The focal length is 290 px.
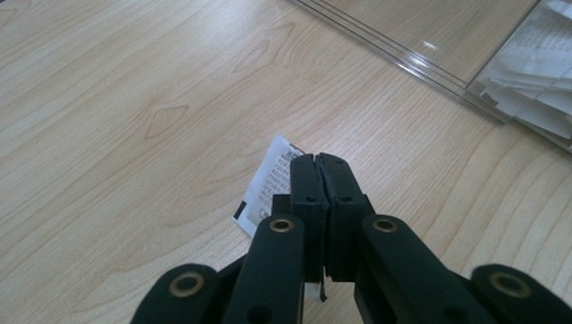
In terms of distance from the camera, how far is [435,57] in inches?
7.71

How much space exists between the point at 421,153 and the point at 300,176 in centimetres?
10.0

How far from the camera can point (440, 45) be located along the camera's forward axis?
20.1 cm

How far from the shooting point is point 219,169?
16.3 centimetres

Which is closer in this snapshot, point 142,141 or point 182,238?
point 182,238

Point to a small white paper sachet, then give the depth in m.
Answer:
[270, 185], 0.136 m

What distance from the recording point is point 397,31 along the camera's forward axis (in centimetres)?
20.6

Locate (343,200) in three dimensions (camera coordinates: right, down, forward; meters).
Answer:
(0.016, 0.011, 0.083)

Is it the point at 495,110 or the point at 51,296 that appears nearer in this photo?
the point at 51,296

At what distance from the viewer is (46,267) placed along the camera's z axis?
14.2 centimetres

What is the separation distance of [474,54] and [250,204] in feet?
0.59

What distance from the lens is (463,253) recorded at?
0.14 metres

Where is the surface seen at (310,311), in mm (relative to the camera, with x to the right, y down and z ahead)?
(11, 68, 132)

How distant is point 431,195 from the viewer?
0.15m

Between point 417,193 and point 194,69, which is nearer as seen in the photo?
point 417,193

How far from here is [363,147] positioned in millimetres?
168

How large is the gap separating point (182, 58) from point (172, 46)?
0.01m

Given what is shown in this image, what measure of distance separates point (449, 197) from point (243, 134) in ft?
0.39
